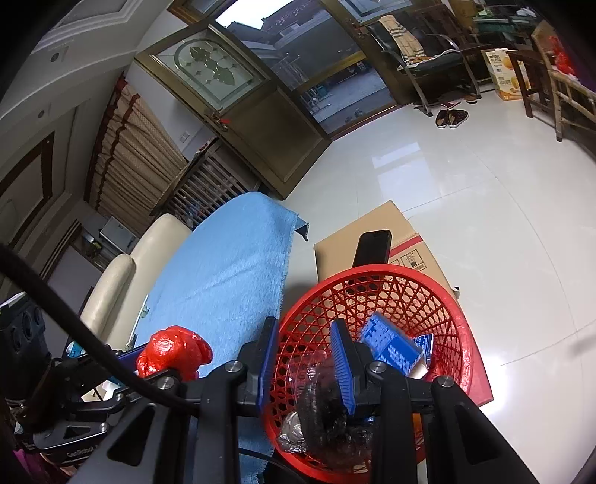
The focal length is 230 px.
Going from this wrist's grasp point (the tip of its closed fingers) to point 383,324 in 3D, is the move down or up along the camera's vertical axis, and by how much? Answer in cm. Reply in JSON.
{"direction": "down", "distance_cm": 3.9}

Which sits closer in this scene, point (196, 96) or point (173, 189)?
point (196, 96)

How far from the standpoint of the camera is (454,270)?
2.448ft

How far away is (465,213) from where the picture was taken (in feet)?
2.742

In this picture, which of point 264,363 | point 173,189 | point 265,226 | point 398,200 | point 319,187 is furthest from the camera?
point 173,189

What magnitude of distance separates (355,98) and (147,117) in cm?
273.7

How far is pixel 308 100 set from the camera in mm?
2269

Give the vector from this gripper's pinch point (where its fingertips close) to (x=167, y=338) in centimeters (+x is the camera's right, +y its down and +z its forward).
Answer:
(-10.0, 2.1, 1.4)

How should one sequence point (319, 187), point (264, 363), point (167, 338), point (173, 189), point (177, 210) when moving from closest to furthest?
1. point (264, 363)
2. point (167, 338)
3. point (319, 187)
4. point (173, 189)
5. point (177, 210)

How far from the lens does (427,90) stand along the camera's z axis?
60.98 inches

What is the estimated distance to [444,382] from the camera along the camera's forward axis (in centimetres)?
6.8

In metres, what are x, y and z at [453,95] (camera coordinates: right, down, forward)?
(1.482, -1.617, 1.395)

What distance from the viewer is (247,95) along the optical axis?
1687 millimetres

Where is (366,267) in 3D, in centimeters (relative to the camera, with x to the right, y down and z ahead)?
(8.2, 0.7, 28.0)

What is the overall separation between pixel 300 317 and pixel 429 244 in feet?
2.714

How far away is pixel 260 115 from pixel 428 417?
91.43 inches

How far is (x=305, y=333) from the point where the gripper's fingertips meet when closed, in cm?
18.8

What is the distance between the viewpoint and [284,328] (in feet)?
1.005

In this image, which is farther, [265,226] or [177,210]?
[177,210]

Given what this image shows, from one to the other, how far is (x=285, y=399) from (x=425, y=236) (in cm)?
93.9

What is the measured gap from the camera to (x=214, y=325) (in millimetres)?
338

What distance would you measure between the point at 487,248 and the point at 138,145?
3.967 meters

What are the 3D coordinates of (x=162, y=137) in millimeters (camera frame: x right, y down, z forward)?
(-1910, -1721, 2386)

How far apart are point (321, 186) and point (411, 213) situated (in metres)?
0.977

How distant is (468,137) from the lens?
1031mm

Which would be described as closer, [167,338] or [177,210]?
[167,338]

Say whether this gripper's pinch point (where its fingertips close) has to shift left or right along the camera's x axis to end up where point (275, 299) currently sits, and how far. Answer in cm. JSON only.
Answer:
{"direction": "left", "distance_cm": 3.5}
